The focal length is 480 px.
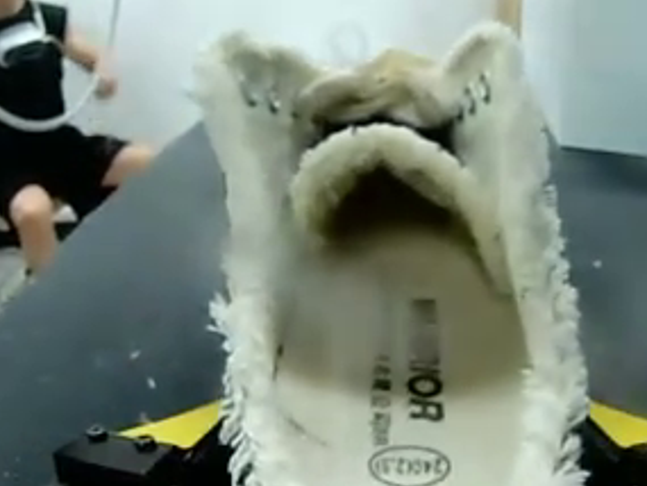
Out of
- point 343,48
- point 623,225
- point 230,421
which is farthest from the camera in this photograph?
point 343,48

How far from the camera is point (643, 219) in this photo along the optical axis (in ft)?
0.742

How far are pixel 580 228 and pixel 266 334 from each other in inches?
7.65

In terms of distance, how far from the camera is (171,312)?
7.48 inches

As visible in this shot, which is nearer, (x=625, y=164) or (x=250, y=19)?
(x=625, y=164)

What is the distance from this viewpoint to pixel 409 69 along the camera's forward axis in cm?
17.9

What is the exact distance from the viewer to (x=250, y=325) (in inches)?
3.69

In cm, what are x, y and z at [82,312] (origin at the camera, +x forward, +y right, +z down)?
(19.4, -10.8, 3.0)

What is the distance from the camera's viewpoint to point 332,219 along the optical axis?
0.496ft

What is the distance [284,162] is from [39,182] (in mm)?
1387

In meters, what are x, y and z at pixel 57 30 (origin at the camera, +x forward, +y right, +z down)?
(1.254, -0.874, -0.652)

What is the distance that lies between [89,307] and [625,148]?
0.380 meters

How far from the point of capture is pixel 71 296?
0.206m

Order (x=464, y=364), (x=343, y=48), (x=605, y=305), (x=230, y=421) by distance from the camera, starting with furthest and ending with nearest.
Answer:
(x=343, y=48) > (x=605, y=305) > (x=464, y=364) > (x=230, y=421)

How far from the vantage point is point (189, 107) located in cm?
168.6

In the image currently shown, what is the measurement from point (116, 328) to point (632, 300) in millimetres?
211

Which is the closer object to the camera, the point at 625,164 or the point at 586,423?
the point at 586,423

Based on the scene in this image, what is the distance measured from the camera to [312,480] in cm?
8.8

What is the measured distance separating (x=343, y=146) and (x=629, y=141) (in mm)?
312

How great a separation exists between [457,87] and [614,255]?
0.120 metres

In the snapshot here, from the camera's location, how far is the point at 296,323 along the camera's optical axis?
0.132 meters

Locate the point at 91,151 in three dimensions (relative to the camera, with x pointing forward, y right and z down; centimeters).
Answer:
(129.0, -69.4, -26.3)

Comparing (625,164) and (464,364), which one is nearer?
(464,364)
